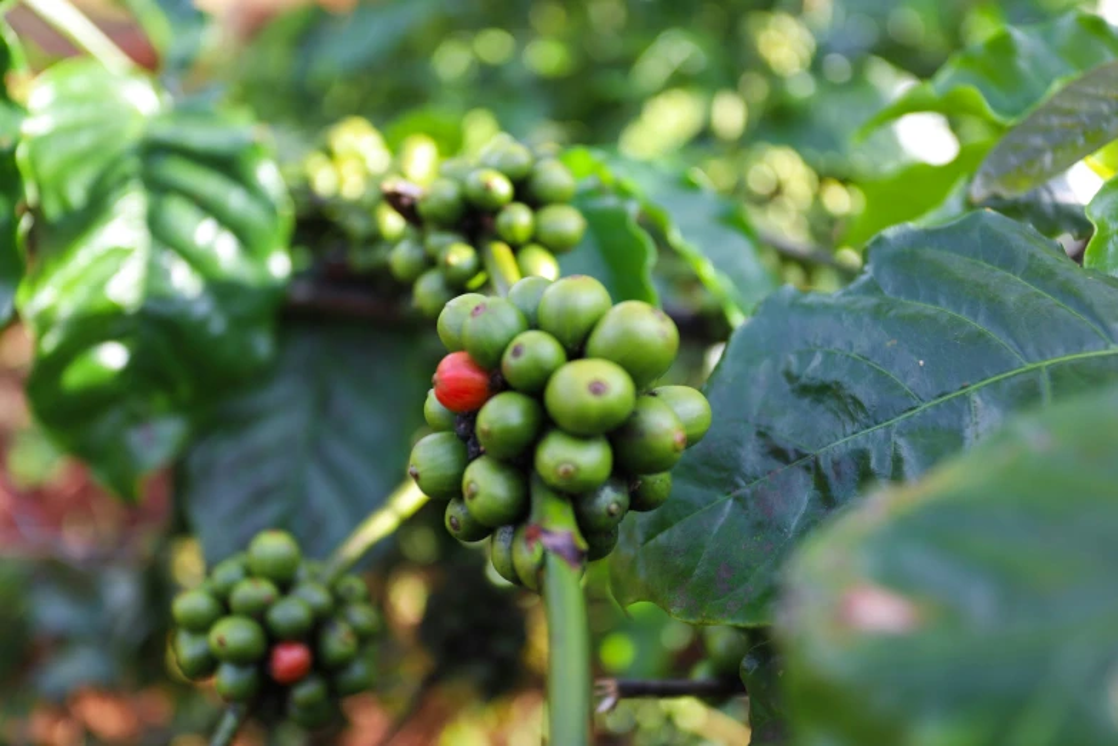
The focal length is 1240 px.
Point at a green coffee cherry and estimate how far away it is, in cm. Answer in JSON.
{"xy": [636, 340], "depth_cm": 18.5}
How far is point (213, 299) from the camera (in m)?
0.314
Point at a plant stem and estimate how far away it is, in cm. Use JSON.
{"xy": [567, 655], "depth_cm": 16.5}
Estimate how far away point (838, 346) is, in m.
0.219
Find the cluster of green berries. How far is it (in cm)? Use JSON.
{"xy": [551, 413], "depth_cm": 18.1}
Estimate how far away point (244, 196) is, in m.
0.323
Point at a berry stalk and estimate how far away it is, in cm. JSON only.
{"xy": [376, 528], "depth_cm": 27.5}
